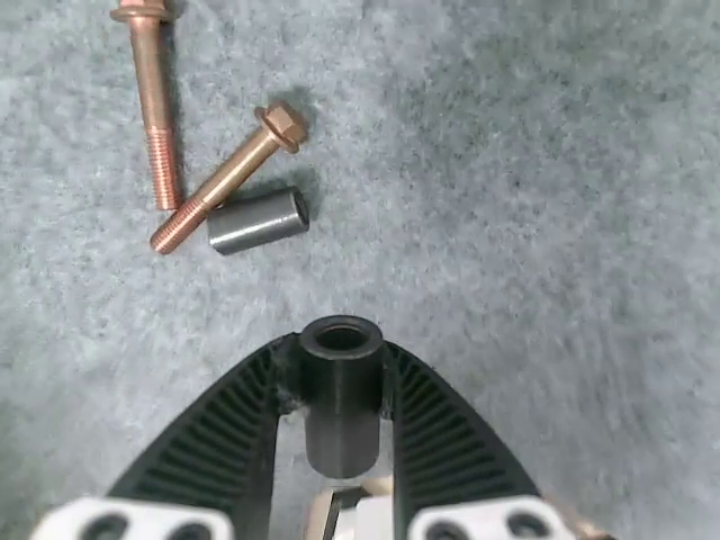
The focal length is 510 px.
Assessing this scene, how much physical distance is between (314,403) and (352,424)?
0.011 meters

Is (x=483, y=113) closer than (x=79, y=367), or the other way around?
(x=483, y=113)

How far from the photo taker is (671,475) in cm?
20.3

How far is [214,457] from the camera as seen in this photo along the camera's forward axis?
0.088m

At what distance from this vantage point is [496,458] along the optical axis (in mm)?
87

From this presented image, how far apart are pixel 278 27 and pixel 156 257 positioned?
9.8 centimetres

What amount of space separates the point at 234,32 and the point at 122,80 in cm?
4.5

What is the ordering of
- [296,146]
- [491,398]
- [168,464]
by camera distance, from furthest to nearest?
[491,398]
[296,146]
[168,464]

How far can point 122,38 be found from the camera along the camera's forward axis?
18.3 centimetres

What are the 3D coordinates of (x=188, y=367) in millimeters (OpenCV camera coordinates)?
(-69, 43, 212)

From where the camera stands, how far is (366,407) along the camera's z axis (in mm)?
119

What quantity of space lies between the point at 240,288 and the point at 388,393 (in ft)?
0.336

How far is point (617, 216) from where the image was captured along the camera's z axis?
0.607ft

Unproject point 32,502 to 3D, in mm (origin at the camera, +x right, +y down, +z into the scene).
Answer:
(-147, 109, 232)

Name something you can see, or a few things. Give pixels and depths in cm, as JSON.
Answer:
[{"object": "upright sleeve", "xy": [340, 398], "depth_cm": 11.5}, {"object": "loose sleeve", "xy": [260, 221], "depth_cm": 18.0}]

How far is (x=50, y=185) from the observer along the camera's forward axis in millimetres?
198

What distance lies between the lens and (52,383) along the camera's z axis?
217 mm

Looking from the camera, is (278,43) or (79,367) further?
(79,367)
